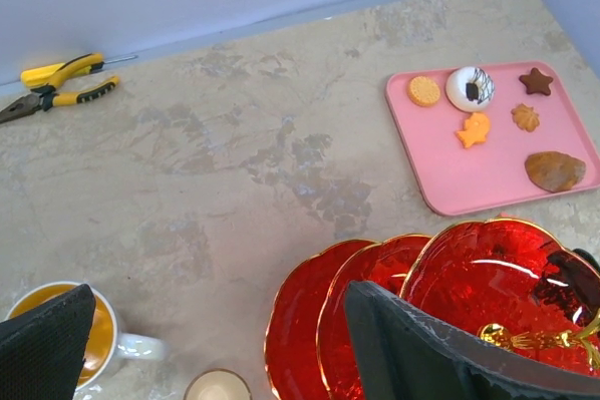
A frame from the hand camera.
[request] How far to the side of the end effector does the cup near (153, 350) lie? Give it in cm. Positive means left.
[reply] 7.3
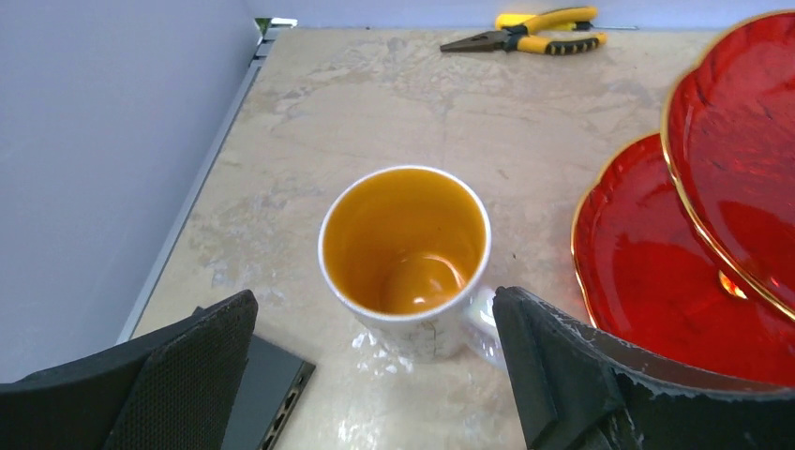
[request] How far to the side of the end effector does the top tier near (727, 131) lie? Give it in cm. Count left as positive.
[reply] -17.2
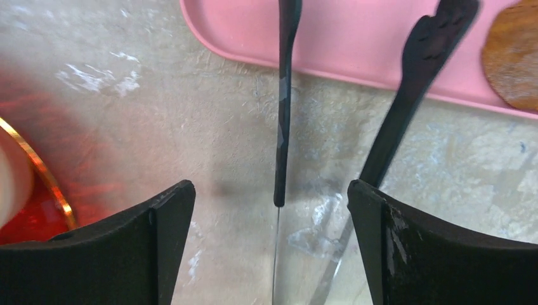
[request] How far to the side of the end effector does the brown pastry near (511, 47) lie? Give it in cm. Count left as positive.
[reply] -13.7
